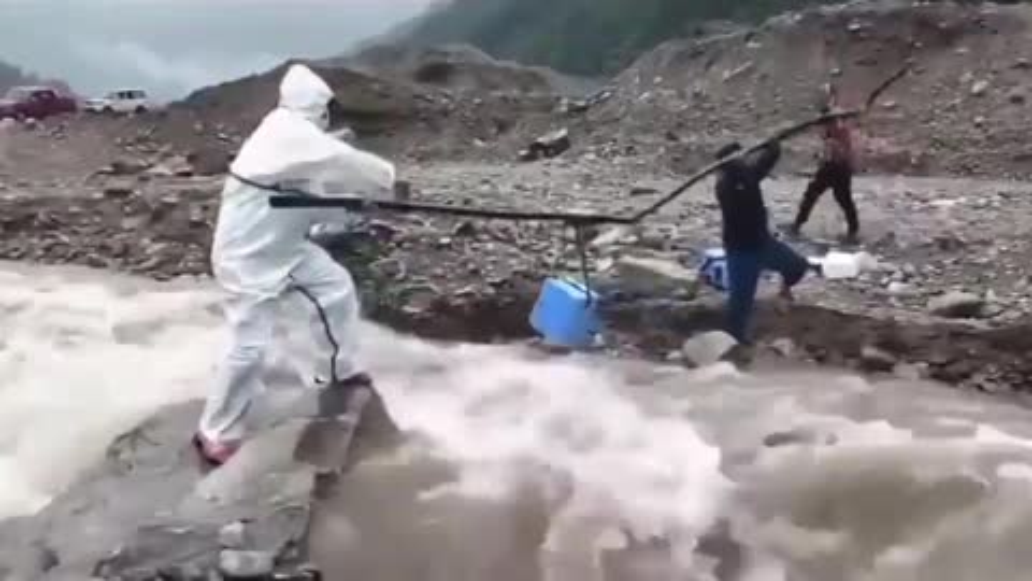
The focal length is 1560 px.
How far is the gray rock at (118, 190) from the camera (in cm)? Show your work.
Endpoints: (102, 189), (135, 187)
Actual span ≈ 28.9 cm
Apparent span = √((135 - 102)² + (189 - 187)²) = 33 px
Distance = focal length × actual span / apparent span = 1560 × 28.9 / 33 = 1366.2 cm
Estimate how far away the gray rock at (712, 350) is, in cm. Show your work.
Endpoints: (682, 356), (735, 339)
Actual span ≈ 29.6 cm
Apparent span = √((735 - 682)² + (356 - 339)²) = 56 px
Distance = focal length × actual span / apparent span = 1560 × 29.6 / 56 = 824.6 cm
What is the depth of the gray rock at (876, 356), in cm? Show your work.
Endpoints: (860, 348), (895, 367)
Actual span ≈ 20.6 cm
Apparent span = √((895 - 860)² + (367 - 348)²) = 40 px
Distance = focal length × actual span / apparent span = 1560 × 20.6 / 40 = 803.4 cm
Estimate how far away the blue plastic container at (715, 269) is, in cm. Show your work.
Endpoints: (719, 247), (719, 291)
Actual span ≈ 25.6 cm
Apparent span = 291 - 247 = 44 px
Distance = focal length × actual span / apparent span = 1560 × 25.6 / 44 = 907.6 cm
